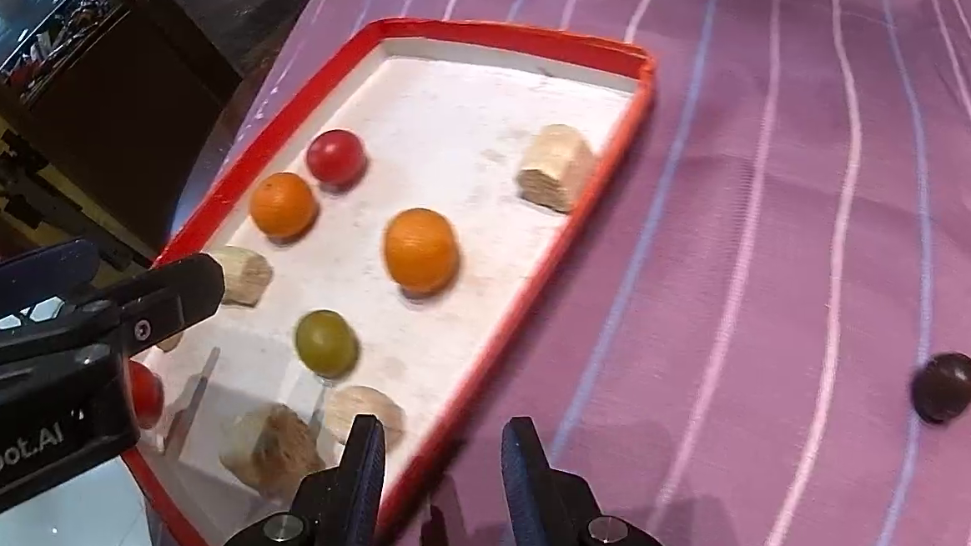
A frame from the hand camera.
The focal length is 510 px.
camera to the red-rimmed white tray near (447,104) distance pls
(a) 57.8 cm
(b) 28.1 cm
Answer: (b)
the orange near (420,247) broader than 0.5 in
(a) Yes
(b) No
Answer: (a)
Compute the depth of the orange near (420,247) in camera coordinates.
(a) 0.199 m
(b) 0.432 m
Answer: (a)
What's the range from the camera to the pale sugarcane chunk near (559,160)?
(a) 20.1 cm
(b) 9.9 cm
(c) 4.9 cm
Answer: (a)
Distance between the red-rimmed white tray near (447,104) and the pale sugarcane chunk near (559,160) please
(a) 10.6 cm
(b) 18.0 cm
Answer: (a)
